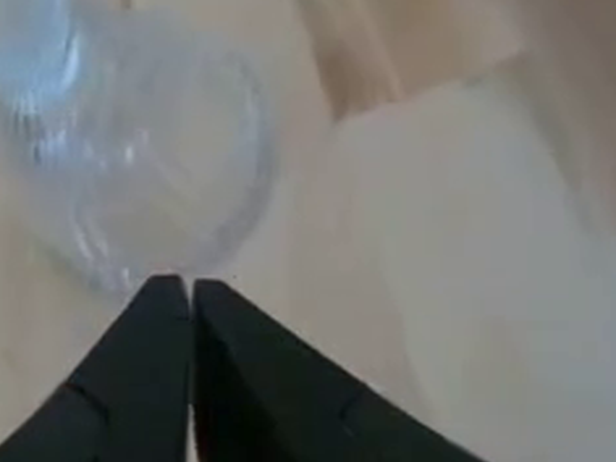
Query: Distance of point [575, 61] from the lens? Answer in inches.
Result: 7.8 inches
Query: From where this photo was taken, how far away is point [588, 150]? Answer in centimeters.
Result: 18.8 centimeters
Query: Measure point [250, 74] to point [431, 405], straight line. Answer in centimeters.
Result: 9.2 centimeters
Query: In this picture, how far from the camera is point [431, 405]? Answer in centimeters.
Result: 17.8 centimeters
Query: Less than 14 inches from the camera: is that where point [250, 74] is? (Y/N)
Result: Y
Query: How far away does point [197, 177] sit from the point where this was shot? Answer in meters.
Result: 0.212 meters
